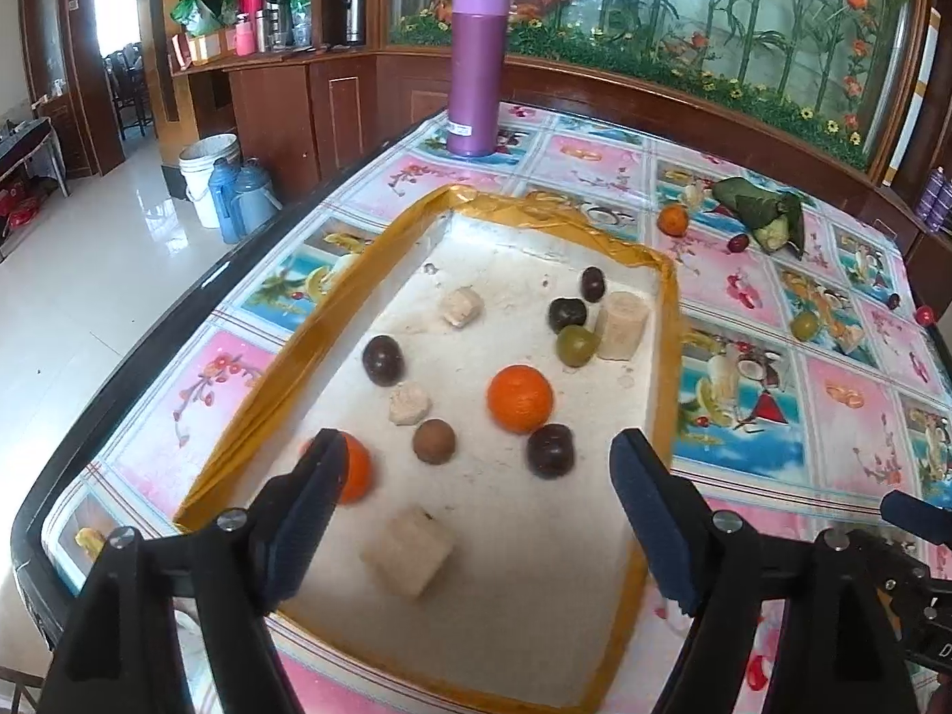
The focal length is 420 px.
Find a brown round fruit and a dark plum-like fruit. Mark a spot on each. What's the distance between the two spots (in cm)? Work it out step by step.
Brown round fruit: pixel (435, 441), depth ~ 19.7 cm
Dark plum-like fruit: pixel (551, 450), depth ~ 19.3 cm
Offset in the image plane ~ 5.6 cm
Depth offset = 19.7 - 19.3 = 0.4 cm
Total distance = sqrt(offset in the image plane**2 + depth offset**2) = sqrt(5.6**2 + 0.4**2) = 5.6 cm
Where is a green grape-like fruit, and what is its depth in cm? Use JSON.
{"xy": [578, 346], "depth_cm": 24.5}
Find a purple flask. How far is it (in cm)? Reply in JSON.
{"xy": [478, 64], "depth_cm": 39.8}
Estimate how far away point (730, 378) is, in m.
0.26
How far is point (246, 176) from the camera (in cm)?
133.0
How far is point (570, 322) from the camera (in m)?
0.26
